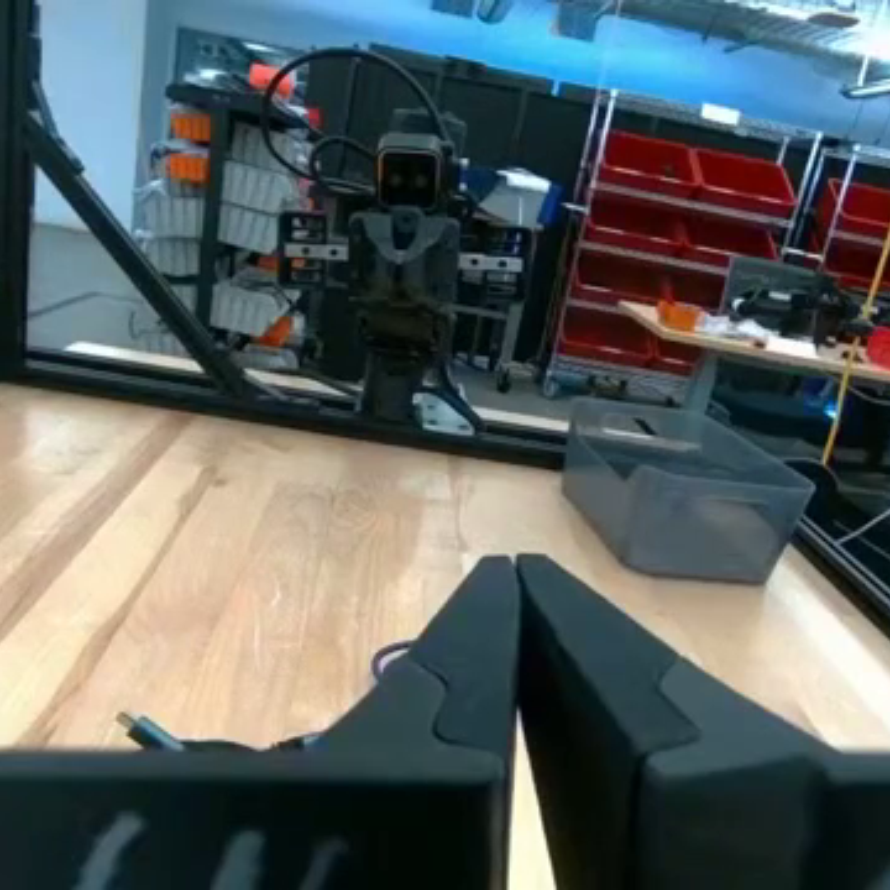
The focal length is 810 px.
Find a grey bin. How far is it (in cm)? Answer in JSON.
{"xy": [683, 493], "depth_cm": 55.1}
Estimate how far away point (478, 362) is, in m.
4.41
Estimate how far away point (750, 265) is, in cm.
285.6
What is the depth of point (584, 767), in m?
0.07
